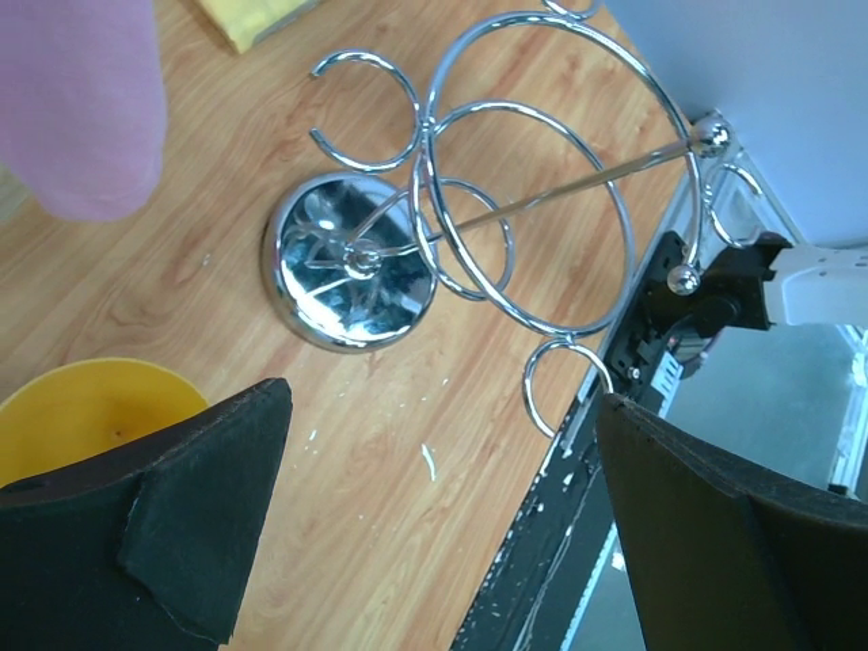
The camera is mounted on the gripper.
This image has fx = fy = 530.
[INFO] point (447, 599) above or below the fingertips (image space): below
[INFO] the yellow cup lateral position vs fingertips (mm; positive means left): 163
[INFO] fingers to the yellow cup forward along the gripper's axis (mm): 42
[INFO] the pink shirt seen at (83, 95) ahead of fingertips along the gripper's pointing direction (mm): 74
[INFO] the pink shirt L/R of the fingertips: left
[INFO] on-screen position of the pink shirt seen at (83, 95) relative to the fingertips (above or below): above
